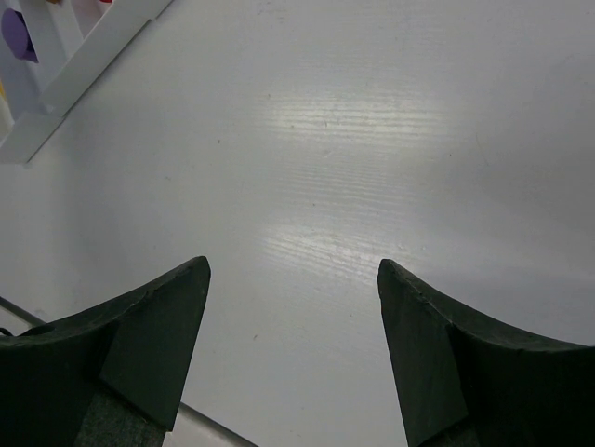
Find the depth of the point at (x=343, y=180). Answer in centimetres. Number only. -> 26.8
Which has the lower depth value, the point at (x=537, y=218) or the point at (x=178, y=38)? -> point at (x=537, y=218)
Of the point at (x=11, y=105) and the point at (x=472, y=212), which one is farther from the camera? -> point at (x=11, y=105)
Which lies at the greater depth: the point at (x=497, y=27) or the point at (x=178, y=180)? -> point at (x=178, y=180)
